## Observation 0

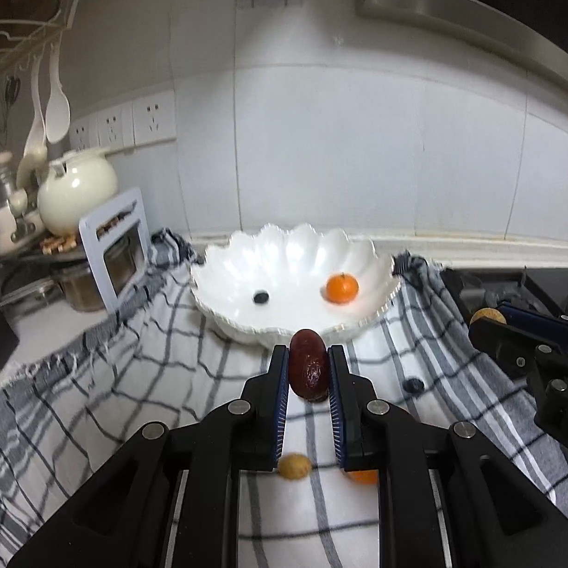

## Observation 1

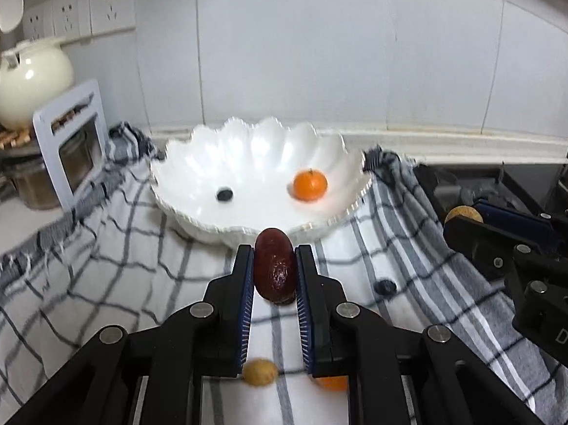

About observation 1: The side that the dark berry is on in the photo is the right.
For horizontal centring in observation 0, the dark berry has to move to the left.
